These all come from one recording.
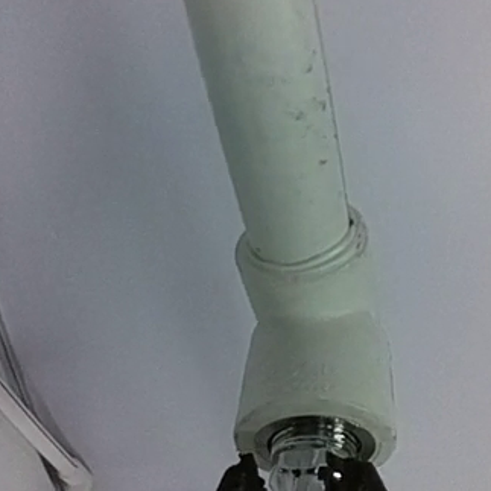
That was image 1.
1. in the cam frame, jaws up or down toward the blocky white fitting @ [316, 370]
up
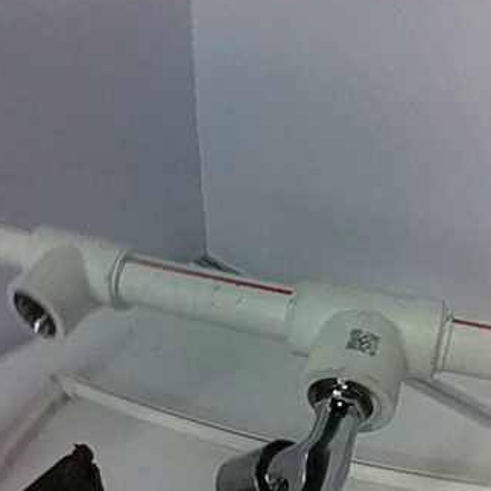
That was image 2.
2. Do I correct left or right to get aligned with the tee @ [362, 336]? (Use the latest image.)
right
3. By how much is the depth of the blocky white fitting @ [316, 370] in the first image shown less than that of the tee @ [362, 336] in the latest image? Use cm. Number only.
8.5
